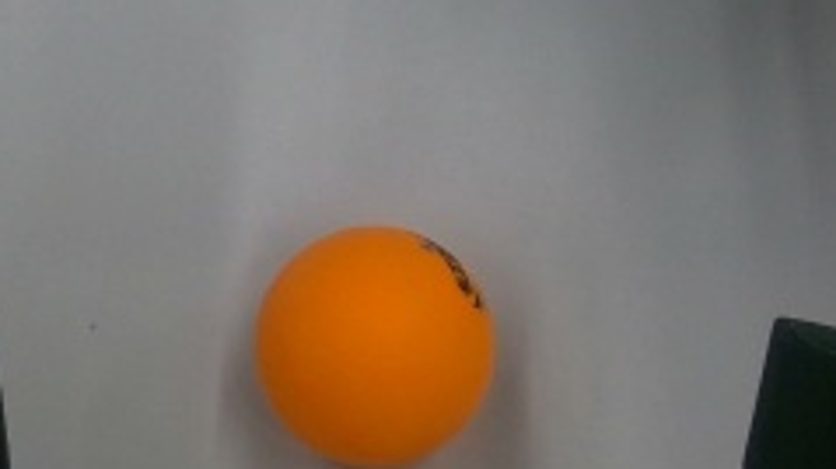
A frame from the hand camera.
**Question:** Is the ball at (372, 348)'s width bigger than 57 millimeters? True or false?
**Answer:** false

